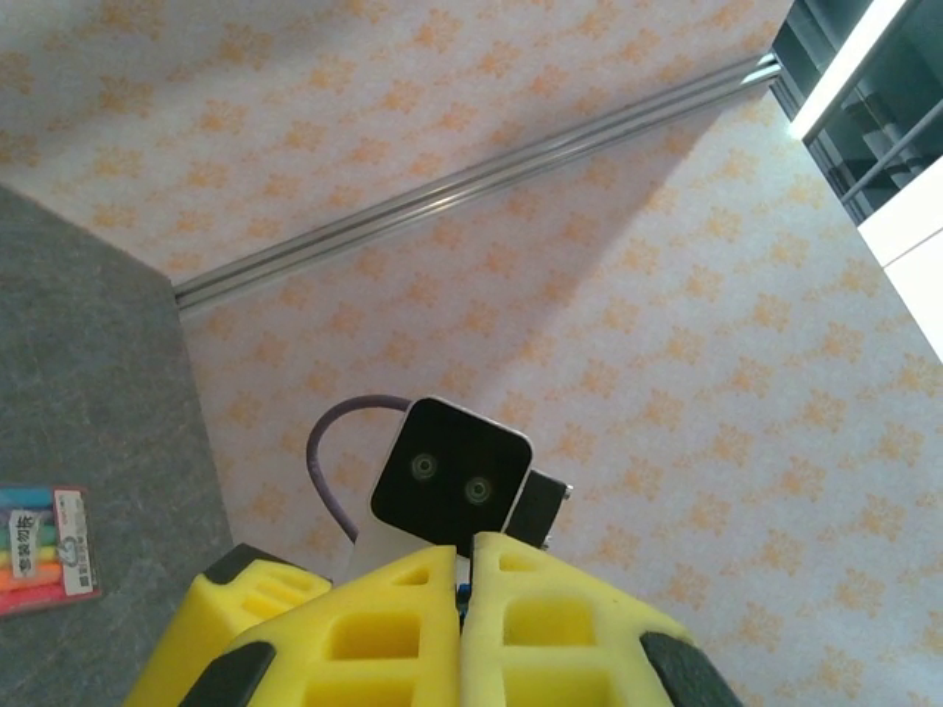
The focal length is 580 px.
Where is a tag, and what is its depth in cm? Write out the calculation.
Pixel: (24, 522)
Edges: (25, 510), (25, 578)
Span in the image = 578 − 510 = 68 px
Real span ≈ 4.9 cm
Distance from the camera = focal length × real span ÷ span in the image = 580 × 4.9 ÷ 68 = 41.8 cm
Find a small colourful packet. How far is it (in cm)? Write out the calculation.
Pixel: (47, 563)
Edges: (50, 486), (50, 607)
Span in the image = 607 − 486 = 121 px
Real span ≈ 9.4 cm
Distance from the camera = focal length × real span ÷ span in the image = 580 × 9.4 ÷ 121 = 45.1 cm
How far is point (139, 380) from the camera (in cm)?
68.0
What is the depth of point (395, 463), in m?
0.18
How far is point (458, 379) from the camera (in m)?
0.82
